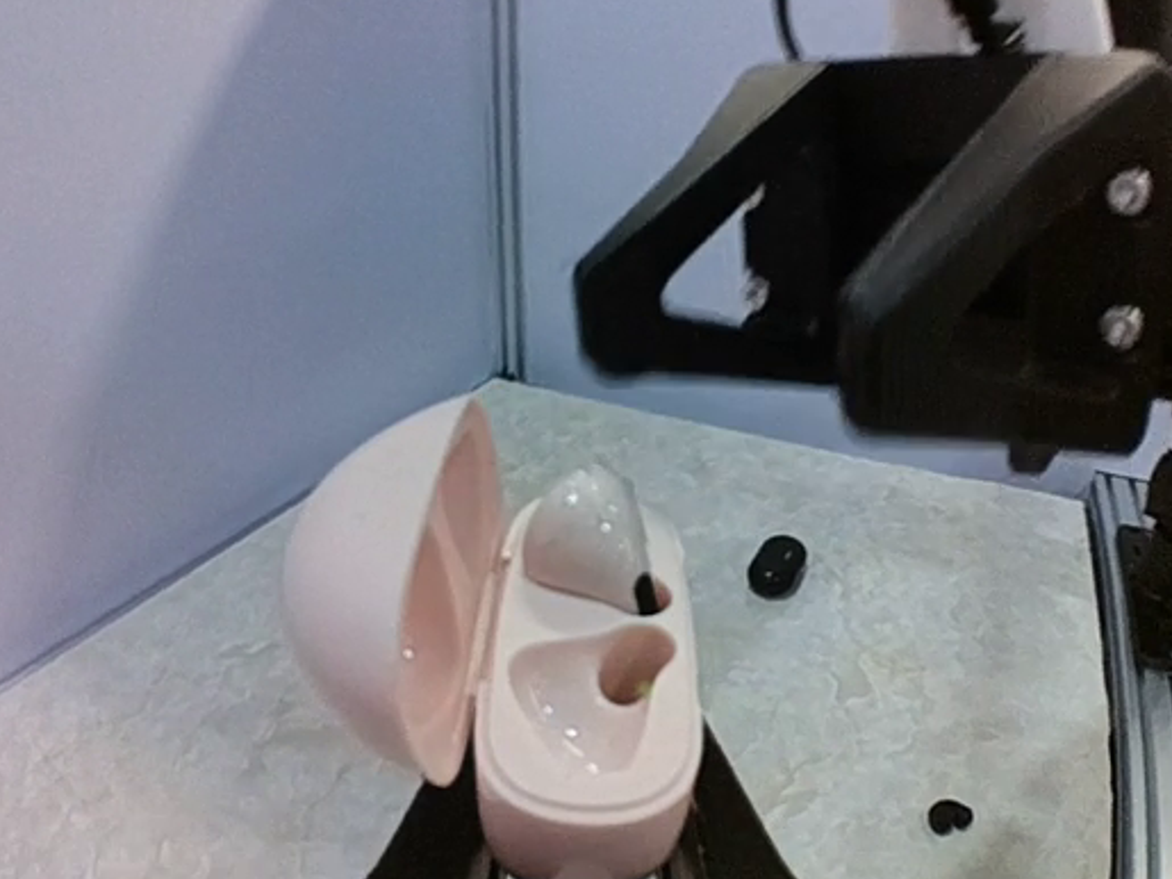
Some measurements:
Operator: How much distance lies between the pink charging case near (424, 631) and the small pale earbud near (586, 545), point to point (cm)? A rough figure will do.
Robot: 2 centimetres
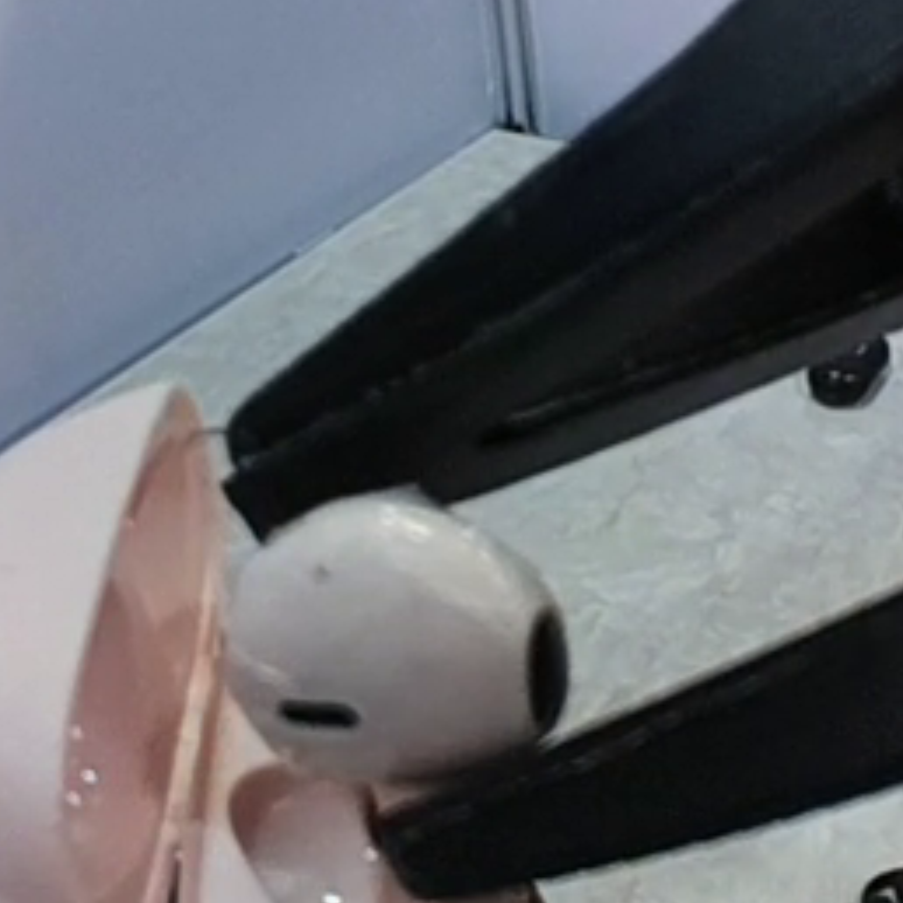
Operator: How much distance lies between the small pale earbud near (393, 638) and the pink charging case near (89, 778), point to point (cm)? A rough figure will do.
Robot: 2 centimetres
